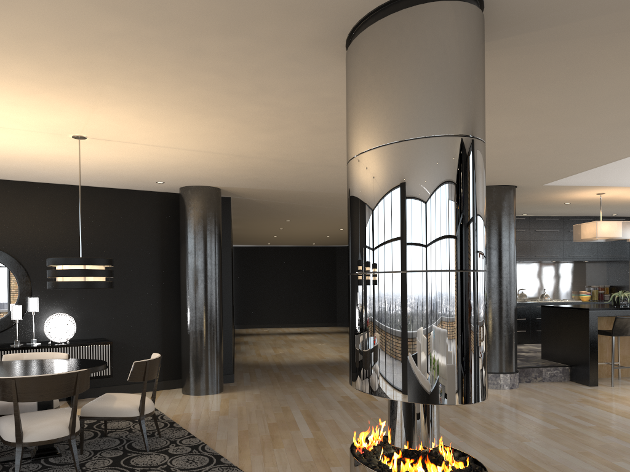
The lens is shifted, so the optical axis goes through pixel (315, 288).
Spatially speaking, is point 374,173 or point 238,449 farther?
point 238,449

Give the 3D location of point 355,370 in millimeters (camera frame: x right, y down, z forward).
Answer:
(209, 421, 2774)

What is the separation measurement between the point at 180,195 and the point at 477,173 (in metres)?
5.42

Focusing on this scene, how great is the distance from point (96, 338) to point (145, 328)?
0.64 metres

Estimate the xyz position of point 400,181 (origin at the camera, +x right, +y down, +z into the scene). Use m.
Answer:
(0.39, -0.48, 2.47)

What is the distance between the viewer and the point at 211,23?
2695 millimetres

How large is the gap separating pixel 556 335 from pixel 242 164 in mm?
5377

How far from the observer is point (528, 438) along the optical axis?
196 inches

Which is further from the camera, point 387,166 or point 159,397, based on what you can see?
point 159,397

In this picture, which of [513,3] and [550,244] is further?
[550,244]

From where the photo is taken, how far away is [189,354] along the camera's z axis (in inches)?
279

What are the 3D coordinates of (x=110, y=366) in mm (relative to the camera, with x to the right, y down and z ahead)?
(-2472, 951, 6564)

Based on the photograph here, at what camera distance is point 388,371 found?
253 cm

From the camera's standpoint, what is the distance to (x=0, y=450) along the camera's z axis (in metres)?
4.72

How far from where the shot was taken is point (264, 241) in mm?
16308

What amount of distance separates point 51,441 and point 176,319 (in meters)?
3.67

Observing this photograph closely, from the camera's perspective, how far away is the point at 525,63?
127 inches

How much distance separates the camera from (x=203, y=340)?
279 inches

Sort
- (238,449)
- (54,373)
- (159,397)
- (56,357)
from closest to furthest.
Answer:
(54,373) → (238,449) → (56,357) → (159,397)

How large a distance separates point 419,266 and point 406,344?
0.36 metres

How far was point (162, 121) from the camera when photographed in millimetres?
4310

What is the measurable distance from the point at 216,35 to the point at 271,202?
226 inches

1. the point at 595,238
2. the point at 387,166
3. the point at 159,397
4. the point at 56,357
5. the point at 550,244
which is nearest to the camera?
the point at 387,166
